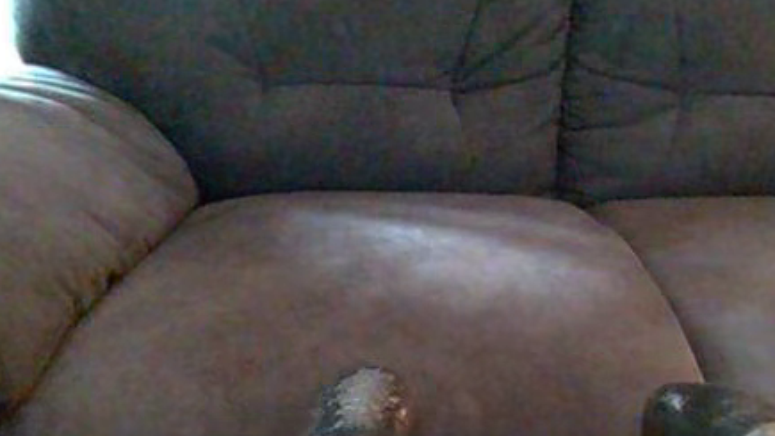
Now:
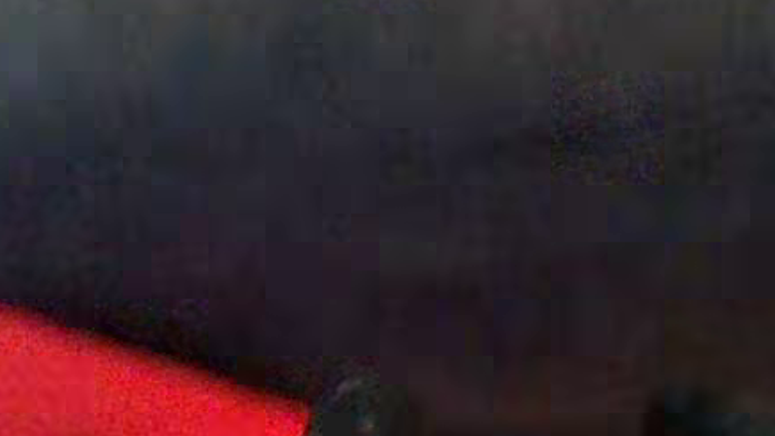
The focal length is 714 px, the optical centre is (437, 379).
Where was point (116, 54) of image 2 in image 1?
[240, 431]
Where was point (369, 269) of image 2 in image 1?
out of view
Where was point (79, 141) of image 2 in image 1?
out of view
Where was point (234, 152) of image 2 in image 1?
out of view
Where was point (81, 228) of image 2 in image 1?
out of view
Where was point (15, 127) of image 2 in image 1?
out of view
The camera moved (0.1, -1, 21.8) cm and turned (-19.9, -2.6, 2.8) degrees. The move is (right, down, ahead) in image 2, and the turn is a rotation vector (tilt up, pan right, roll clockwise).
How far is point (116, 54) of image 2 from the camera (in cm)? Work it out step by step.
Match in image 1: (240, 431)
Lens distortion: small
With the camera's turn undone = (240, 431) rotated by (19.9, 2.6, -2.8) degrees = (265, 188)
Parallax in x = 265 − 116 = 149 px
Pixels from centre = 265 − 437 = -172 px
Depth = (focal length × move right − pixels from centre × move ahead) ÷ parallax = (714 × 0.1 − (-172) × 21.8) ÷ 149 = (71.4 − (-3749.6)) ÷ 149 = 3821 ÷ 149 = 25.6 cm
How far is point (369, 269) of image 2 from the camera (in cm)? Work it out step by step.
Match in image 1: out of view, so can't triangulate
Depth by eye ≈ 27.8 cm
